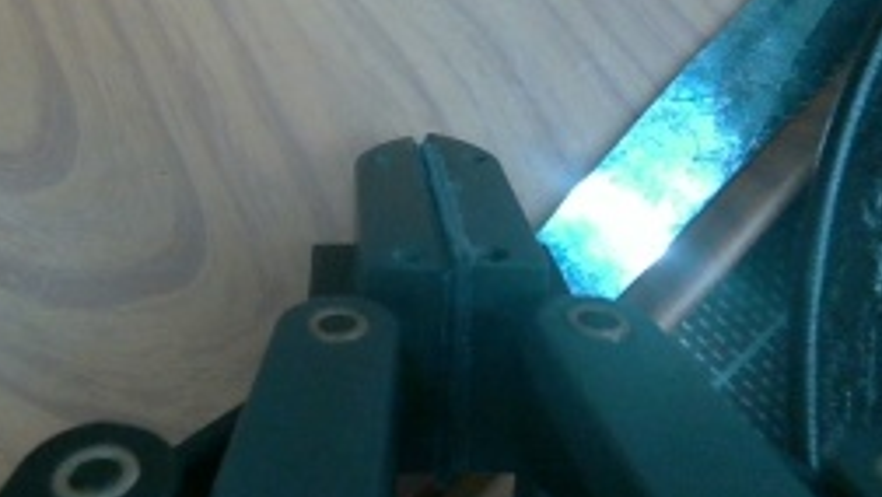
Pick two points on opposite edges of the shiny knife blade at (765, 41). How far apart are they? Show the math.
Physical size: about 1.5 cm
Edge pixels: (738, 15), (817, 90)
Size in the image = sqrt((817 - 738)^2 + (90 - 15)^2) = 109 px
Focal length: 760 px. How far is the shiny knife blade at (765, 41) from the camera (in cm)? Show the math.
Depth = focal length * physical size / size in the image = 760 * 1.5 / 109 = 10.5 cm
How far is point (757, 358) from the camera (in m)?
0.105
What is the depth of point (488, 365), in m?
0.076
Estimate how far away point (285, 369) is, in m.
0.065
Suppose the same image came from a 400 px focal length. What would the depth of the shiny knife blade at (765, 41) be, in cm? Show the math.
Depth = focal length * physical size / size in the image = 400 * 1.5 / 109 = 5.5 cm
